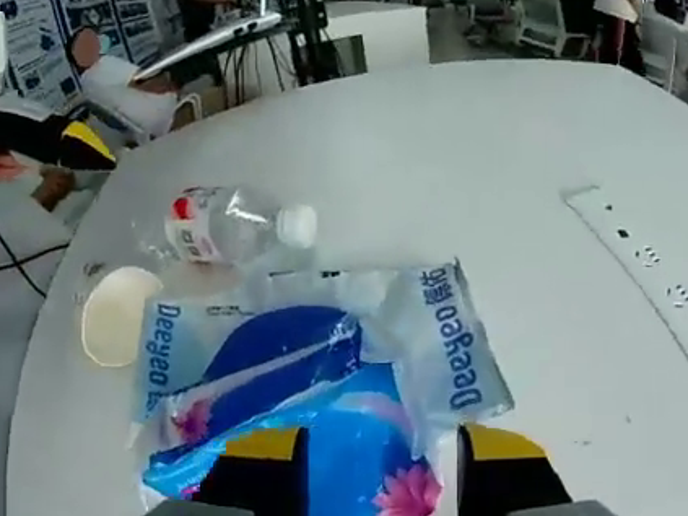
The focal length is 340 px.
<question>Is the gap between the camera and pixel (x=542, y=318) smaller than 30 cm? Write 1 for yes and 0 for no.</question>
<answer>1</answer>
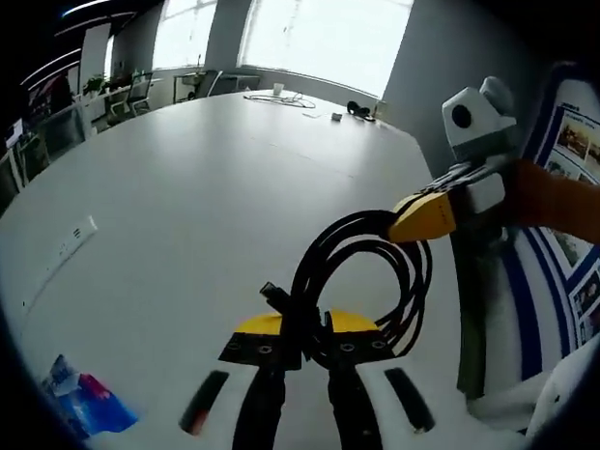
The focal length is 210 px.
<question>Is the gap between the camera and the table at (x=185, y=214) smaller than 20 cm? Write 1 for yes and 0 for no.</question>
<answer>0</answer>
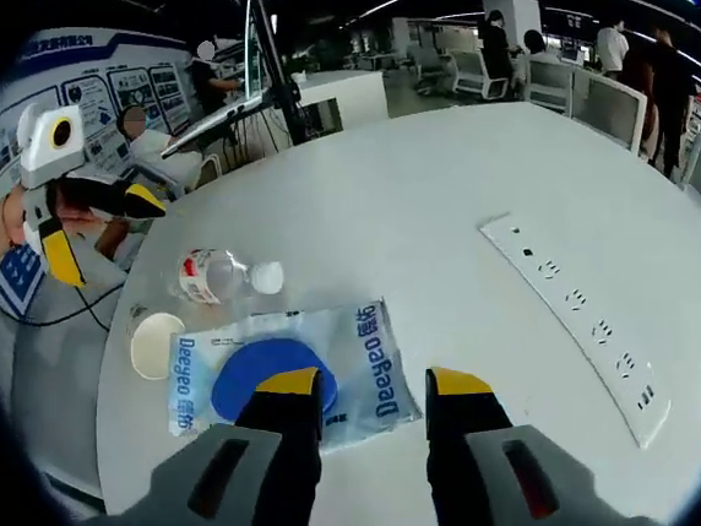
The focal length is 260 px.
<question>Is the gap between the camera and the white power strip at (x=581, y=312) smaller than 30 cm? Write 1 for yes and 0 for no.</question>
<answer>1</answer>
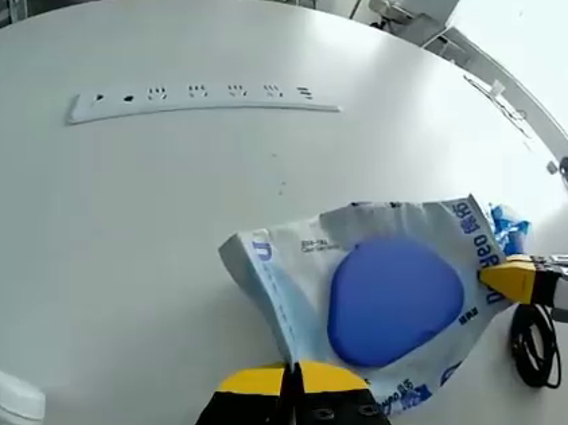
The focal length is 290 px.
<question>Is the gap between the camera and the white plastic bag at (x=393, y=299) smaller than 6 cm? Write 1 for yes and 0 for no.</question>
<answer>0</answer>
